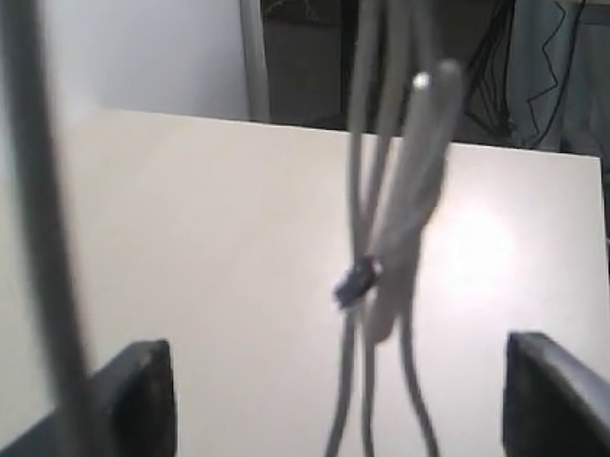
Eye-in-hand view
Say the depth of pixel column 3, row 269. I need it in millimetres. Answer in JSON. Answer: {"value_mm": 727}
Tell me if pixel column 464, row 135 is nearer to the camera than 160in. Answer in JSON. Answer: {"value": true}
